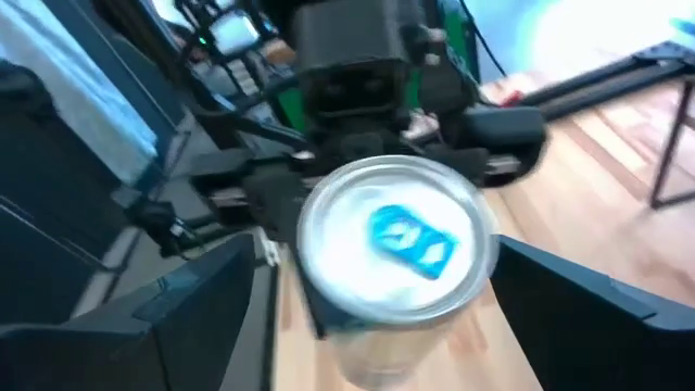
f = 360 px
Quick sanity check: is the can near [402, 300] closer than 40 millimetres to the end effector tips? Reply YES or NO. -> YES.
